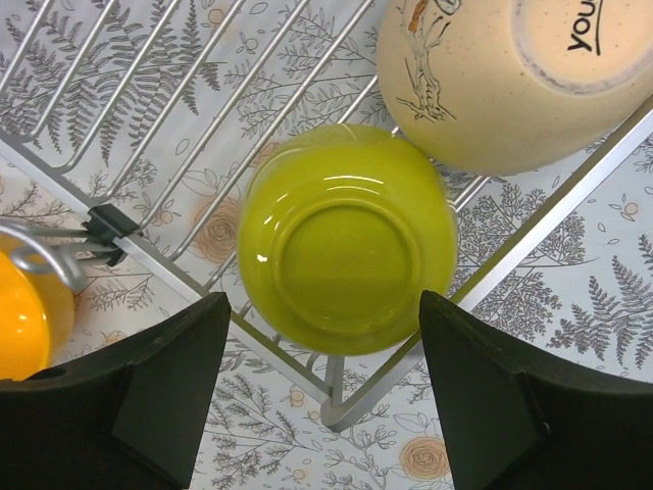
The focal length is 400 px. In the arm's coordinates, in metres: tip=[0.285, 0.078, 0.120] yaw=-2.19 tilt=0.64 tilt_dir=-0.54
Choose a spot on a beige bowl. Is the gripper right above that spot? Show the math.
Beige bowl: at (531, 71)
Going straight down, the gripper lands at: (325, 290)
Error right in the image ≈ 0.067 m
Error up in the image ≈ 0.078 m
Image right, in the arm's axes = (cos(yaw), sin(yaw)) = (cos(-2.19), sin(-2.19)) = (-0.580, -0.814)
Image up, in the arm's axes = (-sin(yaw), cos(yaw)) = (0.814, -0.580)
Move = error right · image right + error up · image up = 0.067 · (-0.580, -0.814) + 0.078 · (0.814, -0.580) = (0.025, -0.100) m
Target = tip + move = (0.285, 0.078) + (0.025, -0.100) = (0.310, -0.022) m
Distance to move = √(0.025² + (-0.100)²) = 0.103 m
Lined up (within 0.02 m)? 0.103 ≥ 0.02, so no
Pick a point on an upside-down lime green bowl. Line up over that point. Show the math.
Upside-down lime green bowl: at (347, 239)
Going straight down, the gripper lands at: (325, 290)
Error right in the image ≈ 0.009 m
Error up in the image ≈ 0.021 m
Image right, in the arm's axes = (cos(yaw), sin(yaw)) = (cos(-2.19), sin(-2.19)) = (-0.580, -0.814)
Image up, in the arm's axes = (-sin(yaw), cos(yaw)) = (0.814, -0.580)
Move = error right · image right + error up · image up = 0.009 · (-0.580, -0.814) + 0.021 · (0.814, -0.580) = (0.012, -0.020) m
Target = tip + move = (0.285, 0.078) + (0.012, -0.020) = (0.297, 0.058) m
Distance to move = √(0.012² + (-0.020)²) = 0.023 m
Lined up before the move (within 0.02 m)? 0.023 ≥ 0.02, so no
